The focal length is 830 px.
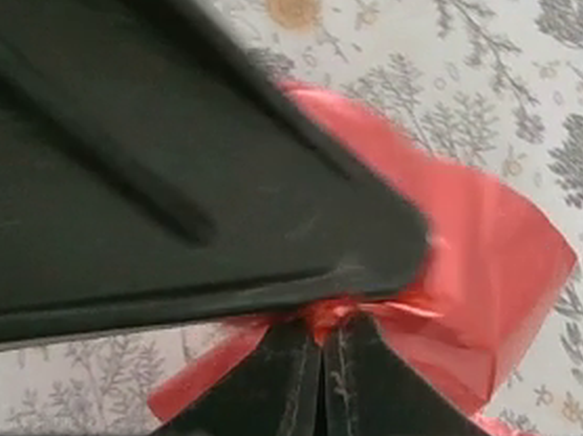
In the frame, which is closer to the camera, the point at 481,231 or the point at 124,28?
the point at 124,28

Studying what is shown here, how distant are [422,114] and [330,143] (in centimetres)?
34.0

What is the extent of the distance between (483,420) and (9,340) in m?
0.335

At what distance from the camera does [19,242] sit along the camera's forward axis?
0.344 feet

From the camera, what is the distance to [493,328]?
0.143 m

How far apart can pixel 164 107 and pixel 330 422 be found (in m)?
0.051

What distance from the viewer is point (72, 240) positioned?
107 millimetres

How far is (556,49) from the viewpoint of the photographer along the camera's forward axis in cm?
47.1

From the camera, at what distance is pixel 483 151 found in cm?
45.0

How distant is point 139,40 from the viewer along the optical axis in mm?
114

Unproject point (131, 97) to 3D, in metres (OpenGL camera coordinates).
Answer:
(-0.022, 0.016, -0.112)

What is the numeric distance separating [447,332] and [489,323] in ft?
0.040

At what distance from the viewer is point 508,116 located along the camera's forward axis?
45.7 centimetres

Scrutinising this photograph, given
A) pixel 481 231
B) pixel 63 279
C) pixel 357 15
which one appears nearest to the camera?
pixel 63 279

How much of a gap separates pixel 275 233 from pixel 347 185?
0.013 meters

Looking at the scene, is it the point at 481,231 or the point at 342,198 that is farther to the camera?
the point at 481,231

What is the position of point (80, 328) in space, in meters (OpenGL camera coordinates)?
(-0.026, -0.013, -0.103)

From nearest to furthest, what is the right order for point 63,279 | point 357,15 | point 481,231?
point 63,279 → point 481,231 → point 357,15

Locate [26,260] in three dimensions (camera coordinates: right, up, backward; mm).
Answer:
(-33, -5, -105)

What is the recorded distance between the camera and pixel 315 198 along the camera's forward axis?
0.391 feet

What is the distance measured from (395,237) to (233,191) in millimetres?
25

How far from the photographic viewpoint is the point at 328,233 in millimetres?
119
